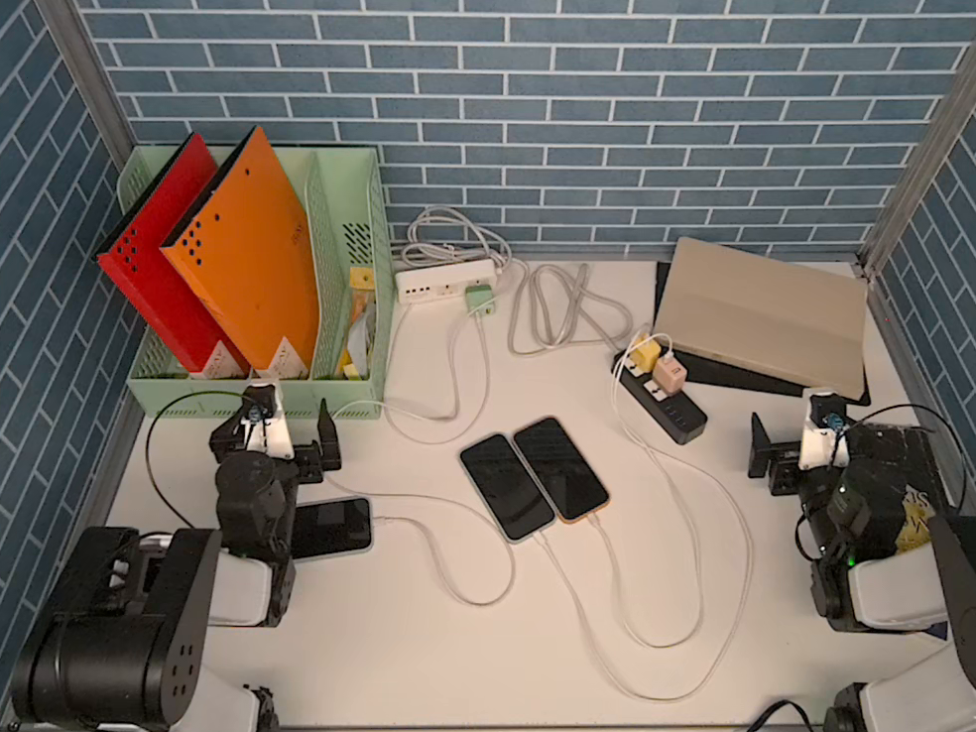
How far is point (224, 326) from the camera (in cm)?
91.2
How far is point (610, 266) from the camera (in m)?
1.239
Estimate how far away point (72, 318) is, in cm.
97.4
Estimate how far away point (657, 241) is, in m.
1.253
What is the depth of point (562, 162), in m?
1.120
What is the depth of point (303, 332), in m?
1.036
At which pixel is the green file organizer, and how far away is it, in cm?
(142, 170), 100.2 cm
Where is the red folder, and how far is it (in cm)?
(137, 256), 84.0 cm
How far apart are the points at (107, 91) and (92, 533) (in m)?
0.727
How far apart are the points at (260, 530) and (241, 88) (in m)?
0.627
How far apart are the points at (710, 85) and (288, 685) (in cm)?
93.1
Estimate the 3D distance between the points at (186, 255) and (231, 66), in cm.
32.3
